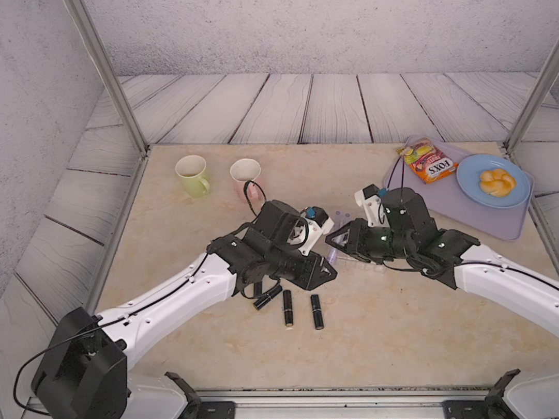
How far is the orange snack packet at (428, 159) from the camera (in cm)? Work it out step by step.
Endpoints: (412, 141), (445, 177)
True size ~ 14.5 cm
Apparent size = sqrt((445 - 412)**2 + (177 - 141)**2) = 49 px
Focal length ~ 390 px
Depth = focal length * true size / apparent size = 390 * 14.5 / 49 = 115.4 cm
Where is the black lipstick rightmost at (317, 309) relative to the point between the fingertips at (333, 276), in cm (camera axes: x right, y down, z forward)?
-2.9, 10.2, 10.1
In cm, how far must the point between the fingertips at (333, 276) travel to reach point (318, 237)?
10.6
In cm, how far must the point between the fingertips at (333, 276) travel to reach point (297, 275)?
10.9
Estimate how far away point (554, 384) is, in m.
0.535
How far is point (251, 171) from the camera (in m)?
1.041
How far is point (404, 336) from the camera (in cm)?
85.7
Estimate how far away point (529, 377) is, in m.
0.613
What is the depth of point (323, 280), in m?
0.742
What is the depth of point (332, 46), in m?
1.017
